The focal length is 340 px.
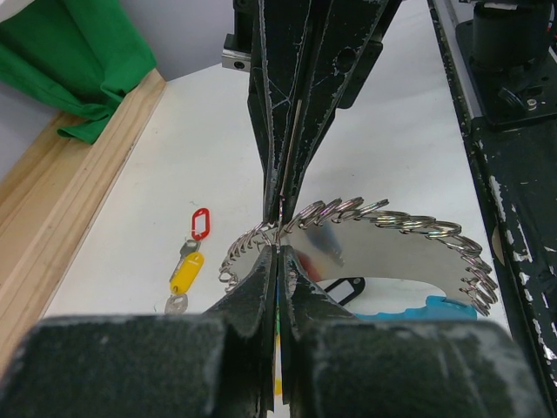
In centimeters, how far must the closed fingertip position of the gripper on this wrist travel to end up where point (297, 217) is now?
1.8

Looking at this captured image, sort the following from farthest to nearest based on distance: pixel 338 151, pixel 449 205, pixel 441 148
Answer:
pixel 338 151 → pixel 441 148 → pixel 449 205

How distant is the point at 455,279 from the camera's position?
0.149 meters

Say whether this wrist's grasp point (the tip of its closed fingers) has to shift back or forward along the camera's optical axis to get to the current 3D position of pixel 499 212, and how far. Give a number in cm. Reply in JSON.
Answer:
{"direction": "forward", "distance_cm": 11.6}

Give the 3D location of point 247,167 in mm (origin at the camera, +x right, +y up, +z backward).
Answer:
(-46, 51, -431)

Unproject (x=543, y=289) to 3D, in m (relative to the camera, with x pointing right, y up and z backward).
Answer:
(0.171, -0.053, -0.221)

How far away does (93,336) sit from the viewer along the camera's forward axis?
32mm

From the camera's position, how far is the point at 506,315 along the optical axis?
22.3cm

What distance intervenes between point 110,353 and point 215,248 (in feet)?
1.113

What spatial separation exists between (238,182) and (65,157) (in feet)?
1.504

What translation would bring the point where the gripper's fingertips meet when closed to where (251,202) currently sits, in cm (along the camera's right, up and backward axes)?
(-3.4, 2.6, -23.8)

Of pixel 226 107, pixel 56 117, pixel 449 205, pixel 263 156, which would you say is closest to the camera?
pixel 263 156

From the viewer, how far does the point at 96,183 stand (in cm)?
50.7

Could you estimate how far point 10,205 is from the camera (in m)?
0.598

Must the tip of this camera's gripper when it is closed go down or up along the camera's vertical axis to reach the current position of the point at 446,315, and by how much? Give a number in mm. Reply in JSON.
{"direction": "down", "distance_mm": 33}

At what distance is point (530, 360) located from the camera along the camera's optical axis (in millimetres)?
204

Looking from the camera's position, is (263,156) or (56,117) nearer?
(263,156)

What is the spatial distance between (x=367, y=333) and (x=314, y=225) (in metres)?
0.116

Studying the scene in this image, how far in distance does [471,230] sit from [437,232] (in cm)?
15.7

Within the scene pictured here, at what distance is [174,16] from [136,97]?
0.598 ft

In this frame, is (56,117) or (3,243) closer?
(3,243)

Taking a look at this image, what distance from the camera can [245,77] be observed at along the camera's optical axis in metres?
0.591

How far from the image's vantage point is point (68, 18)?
570 millimetres

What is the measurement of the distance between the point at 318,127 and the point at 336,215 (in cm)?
3.9

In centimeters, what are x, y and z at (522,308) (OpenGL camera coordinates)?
(15.8, -6.6, -22.2)

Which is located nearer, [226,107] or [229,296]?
[229,296]

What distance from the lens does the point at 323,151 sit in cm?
39.1
